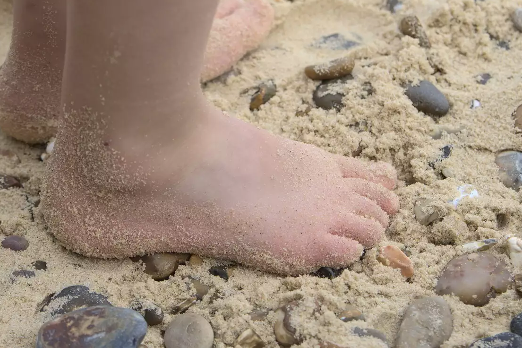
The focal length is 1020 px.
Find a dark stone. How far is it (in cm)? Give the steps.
Pixel: (75, 300)
Edge pixels: (48, 304), (104, 296)
Size in pixels = √((104 - 48)² + (304 - 296)²) = 57 px
Physical size ≈ 2.4 cm
Depth = focal length · physical size / size in pixels = 1020 · 2.4 / 57 = 42.9 cm
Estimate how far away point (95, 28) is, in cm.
40.0
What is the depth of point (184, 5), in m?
0.396
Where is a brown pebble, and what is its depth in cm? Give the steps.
Pixel: (330, 69)
Edge pixels: (305, 74), (354, 64)
Size in pixels = √((354 - 305)² + (74 - 64)²) = 50 px
Physical size ≈ 2.7 cm
Depth = focal length · physical size / size in pixels = 1020 · 2.7 / 50 = 55.1 cm
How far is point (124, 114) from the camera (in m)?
0.421
